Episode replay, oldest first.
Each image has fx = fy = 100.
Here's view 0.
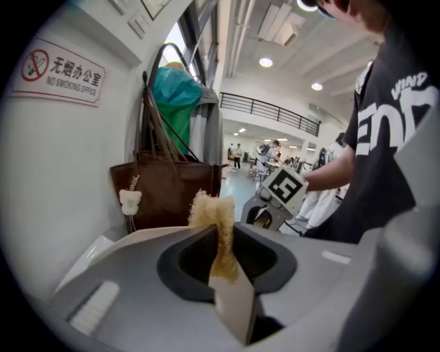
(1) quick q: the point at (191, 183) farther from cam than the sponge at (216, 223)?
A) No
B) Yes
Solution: B
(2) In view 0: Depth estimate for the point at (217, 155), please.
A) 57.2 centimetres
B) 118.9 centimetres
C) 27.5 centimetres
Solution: A
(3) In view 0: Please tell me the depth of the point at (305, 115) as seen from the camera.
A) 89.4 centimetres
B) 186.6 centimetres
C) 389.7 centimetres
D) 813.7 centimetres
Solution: C
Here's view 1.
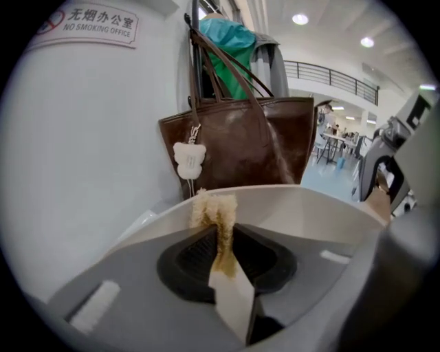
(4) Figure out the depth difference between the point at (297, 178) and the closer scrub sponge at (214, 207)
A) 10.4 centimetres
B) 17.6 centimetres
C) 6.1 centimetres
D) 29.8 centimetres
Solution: A
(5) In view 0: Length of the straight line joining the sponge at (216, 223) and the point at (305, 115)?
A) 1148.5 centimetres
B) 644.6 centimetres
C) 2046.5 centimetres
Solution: B
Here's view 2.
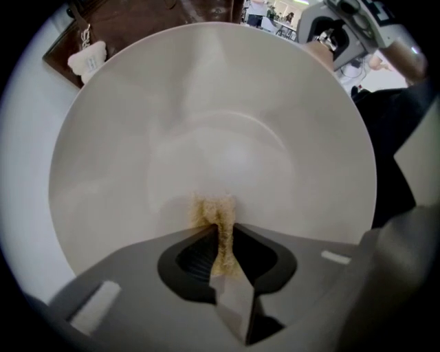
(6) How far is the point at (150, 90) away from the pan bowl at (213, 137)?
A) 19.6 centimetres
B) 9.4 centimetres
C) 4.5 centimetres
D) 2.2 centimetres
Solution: B
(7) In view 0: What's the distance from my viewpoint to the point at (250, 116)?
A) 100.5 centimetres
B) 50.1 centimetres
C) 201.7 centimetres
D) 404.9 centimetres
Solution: D
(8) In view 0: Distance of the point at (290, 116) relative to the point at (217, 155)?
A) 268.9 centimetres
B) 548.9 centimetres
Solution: B
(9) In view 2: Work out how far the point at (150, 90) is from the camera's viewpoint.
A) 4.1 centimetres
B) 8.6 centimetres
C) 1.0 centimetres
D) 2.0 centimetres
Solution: B
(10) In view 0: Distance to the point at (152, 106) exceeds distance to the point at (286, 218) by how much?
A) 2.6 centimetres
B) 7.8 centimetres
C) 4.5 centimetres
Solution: B
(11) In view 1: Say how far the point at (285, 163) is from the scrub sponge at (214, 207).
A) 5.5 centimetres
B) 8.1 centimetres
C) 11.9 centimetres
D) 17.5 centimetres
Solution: D
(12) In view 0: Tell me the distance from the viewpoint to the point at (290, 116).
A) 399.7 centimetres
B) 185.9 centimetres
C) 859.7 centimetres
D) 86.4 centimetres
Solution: A
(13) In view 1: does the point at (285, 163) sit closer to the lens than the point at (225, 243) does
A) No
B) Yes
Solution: A
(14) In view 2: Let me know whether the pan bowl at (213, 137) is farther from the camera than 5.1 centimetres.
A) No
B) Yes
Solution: B
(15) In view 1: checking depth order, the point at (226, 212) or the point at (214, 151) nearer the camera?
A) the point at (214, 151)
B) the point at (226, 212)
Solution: B
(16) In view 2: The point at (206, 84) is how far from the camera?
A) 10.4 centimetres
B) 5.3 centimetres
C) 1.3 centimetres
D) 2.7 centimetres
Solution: A
